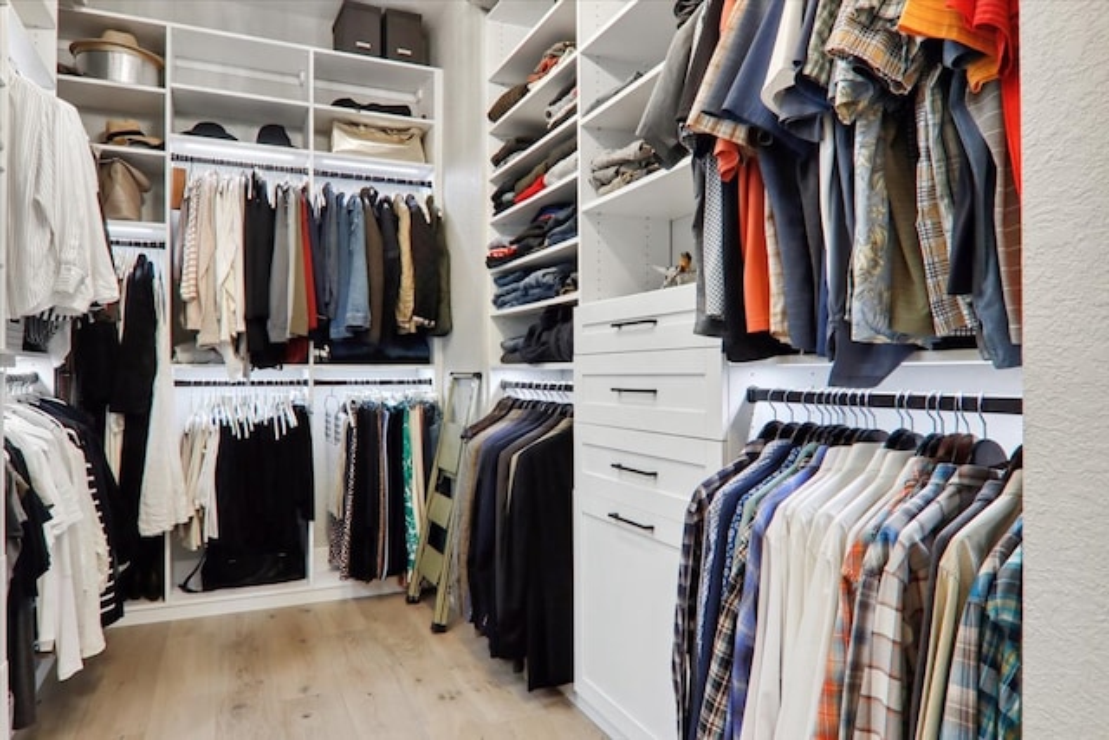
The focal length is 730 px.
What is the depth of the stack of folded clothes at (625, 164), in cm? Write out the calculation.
Opposite edges: (589, 180), (654, 151)
Real size ~ 20.9 cm
Size in pixels = sqrt((654 - 589)**2 + (180 - 151)**2) = 71 px
Distance = focal length * real size / size in pixels = 730 * 20.9 / 71 = 214.9 cm
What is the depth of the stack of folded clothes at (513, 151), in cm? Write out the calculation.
Opposite edges: (490, 163), (532, 137)
Real size ~ 19.6 cm
Size in pixels = sqrt((532 - 490)**2 + (163 - 137)**2) = 49 px
Distance = focal length * real size / size in pixels = 730 * 19.6 / 49 = 292.0 cm
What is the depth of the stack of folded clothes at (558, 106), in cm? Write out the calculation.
Opposite edges: (545, 120), (577, 90)
Real size ~ 15.5 cm
Size in pixels = sqrt((577 - 545)**2 + (120 - 90)**2) = 44 px
Distance = focal length * real size / size in pixels = 730 * 15.5 / 44 = 257.2 cm
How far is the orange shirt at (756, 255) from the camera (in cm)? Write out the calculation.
Opposite edges: (750, 156), (759, 333)
Real size ~ 32.2 cm
Size in pixels = sqrt((759 - 750)**2 + (333 - 156)**2) = 177 px
Distance = focal length * real size / size in pixels = 730 * 32.2 / 177 = 132.8 cm
